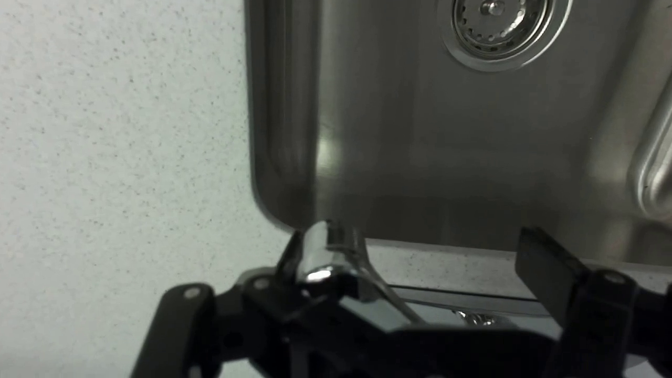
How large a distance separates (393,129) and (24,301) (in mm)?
374

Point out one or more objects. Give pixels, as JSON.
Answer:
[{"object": "chrome spout", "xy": [336, 254]}]

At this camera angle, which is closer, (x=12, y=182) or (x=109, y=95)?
(x=109, y=95)

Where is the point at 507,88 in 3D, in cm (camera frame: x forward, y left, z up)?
(38.4, -16.9, 10.1)

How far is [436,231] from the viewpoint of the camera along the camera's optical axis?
0.33 meters

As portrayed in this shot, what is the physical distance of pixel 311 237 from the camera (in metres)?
0.14

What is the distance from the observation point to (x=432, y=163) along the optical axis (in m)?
0.41

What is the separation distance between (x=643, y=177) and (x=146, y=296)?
18.97 inches

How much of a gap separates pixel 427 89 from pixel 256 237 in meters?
0.23

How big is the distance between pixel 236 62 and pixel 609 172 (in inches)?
15.15

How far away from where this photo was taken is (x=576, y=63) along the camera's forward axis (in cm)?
36.8

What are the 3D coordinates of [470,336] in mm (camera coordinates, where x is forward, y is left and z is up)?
(93, -32, -35)

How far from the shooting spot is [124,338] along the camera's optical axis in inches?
13.76

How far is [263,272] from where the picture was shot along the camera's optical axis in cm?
11.8

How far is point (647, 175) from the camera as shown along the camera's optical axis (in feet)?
1.26

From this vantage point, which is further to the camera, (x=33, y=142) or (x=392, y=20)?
(x=392, y=20)

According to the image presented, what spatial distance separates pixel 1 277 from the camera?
324 millimetres

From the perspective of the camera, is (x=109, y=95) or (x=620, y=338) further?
(x=109, y=95)
